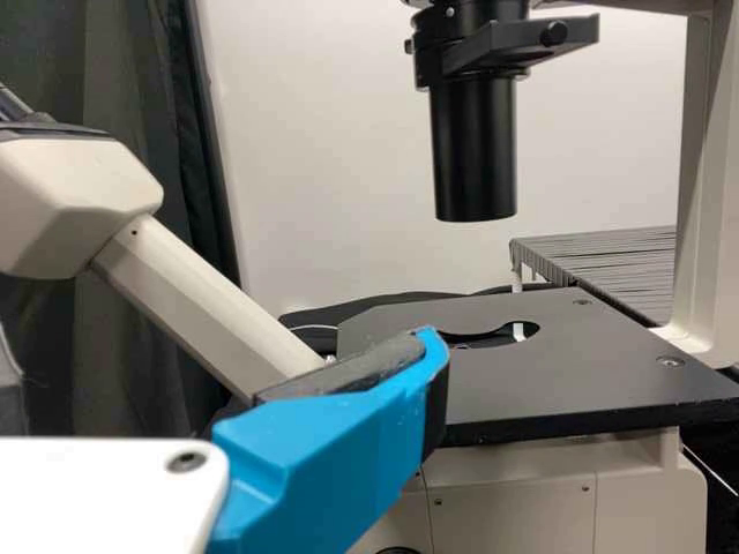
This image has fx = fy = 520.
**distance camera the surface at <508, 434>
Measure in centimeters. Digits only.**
22.9

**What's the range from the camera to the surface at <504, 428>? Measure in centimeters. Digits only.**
22.9

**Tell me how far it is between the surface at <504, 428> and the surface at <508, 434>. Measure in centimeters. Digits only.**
0.3

